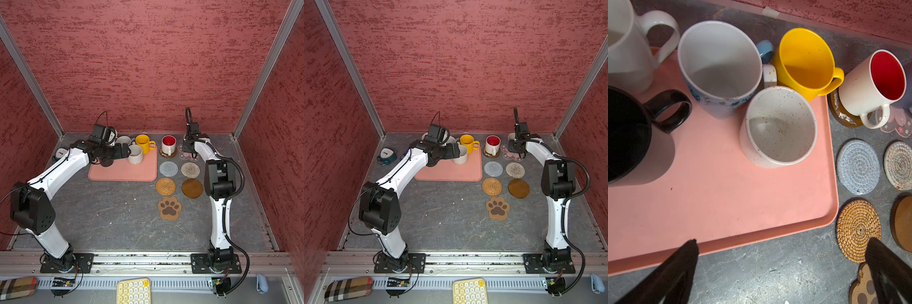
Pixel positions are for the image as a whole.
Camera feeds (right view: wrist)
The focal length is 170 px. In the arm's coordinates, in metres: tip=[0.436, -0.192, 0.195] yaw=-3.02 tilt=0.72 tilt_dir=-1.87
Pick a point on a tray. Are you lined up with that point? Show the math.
Tray: at (725, 210)
Where the gripper would land, going straight down: (740, 208)
Error right in the picture ≈ -0.021 m
Error up in the picture ≈ -0.001 m
Picture right, in the arm's axes = (cos(yaw), sin(yaw)) = (cos(-3.02), sin(-3.02)) = (-0.993, -0.121)
Picture up, in the arm's axes = (-sin(yaw), cos(yaw)) = (0.121, -0.993)
Move = error right × picture right + error up × picture up = -0.021 × (-0.993, -0.121) + (-0.001) × (0.121, -0.993) = (0.021, 0.004) m
New position = tip + move = (0.436, -0.192) + (0.021, 0.004) = (0.457, -0.188) m
Length of the move = √(0.021² + 0.004²) = 0.021 m
Lined up (within 0.02 m)? 0.021 ≥ 0.02, so no
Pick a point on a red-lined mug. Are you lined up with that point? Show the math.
Red-lined mug: at (872, 86)
Where the gripper would land, going straight down: (740, 208)
Error right in the picture ≈ 0.186 m
Error up in the picture ≈ 0.174 m
Picture right, in the arm's axes = (cos(yaw), sin(yaw)) = (cos(-3.02), sin(-3.02)) = (-0.993, -0.121)
Picture up, in the arm's axes = (-sin(yaw), cos(yaw)) = (0.121, -0.993)
Move = error right × picture right + error up × picture up = 0.186 × (-0.993, -0.121) + 0.174 × (0.121, -0.993) = (-0.164, -0.195) m
New position = tip + move = (0.436, -0.192) + (-0.164, -0.195) = (0.272, -0.387) m
Length of the move = √((-0.164)² + (-0.195)²) = 0.255 m
Lined up (within 0.02 m)? 0.255 ≥ 0.02, so no
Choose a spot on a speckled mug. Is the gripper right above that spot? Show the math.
Speckled mug: at (779, 126)
Where the gripper would land, going straight down: (740, 208)
Error right in the picture ≈ 0.058 m
Error up in the picture ≈ 0.124 m
Picture right, in the arm's axes = (cos(yaw), sin(yaw)) = (cos(-3.02), sin(-3.02)) = (-0.993, -0.121)
Picture up, in the arm's axes = (-sin(yaw), cos(yaw)) = (0.121, -0.993)
Move = error right × picture right + error up × picture up = 0.058 × (-0.993, -0.121) + 0.124 × (0.121, -0.993) = (-0.043, -0.130) m
New position = tip + move = (0.436, -0.192) + (-0.043, -0.130) = (0.393, -0.322) m
Length of the move = √((-0.043)² + (-0.130)²) = 0.137 m
Lined up (within 0.02 m)? 0.137 ≥ 0.02, so no
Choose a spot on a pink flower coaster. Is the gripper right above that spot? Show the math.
Pink flower coaster: at (897, 126)
Where the gripper would land, going straight down: (740, 208)
Error right in the picture ≈ 0.360 m
Error up in the picture ≈ 0.159 m
Picture right, in the arm's axes = (cos(yaw), sin(yaw)) = (cos(-3.02), sin(-3.02)) = (-0.993, -0.121)
Picture up, in the arm's axes = (-sin(yaw), cos(yaw)) = (0.121, -0.993)
Move = error right × picture right + error up × picture up = 0.360 × (-0.993, -0.121) + 0.159 × (0.121, -0.993) = (-0.338, -0.201) m
New position = tip + move = (0.436, -0.192) + (-0.338, -0.201) = (0.098, -0.393) m
Length of the move = √((-0.338)² + (-0.201)²) = 0.393 m
Lined up (within 0.02 m)? 0.393 ≥ 0.02, so no
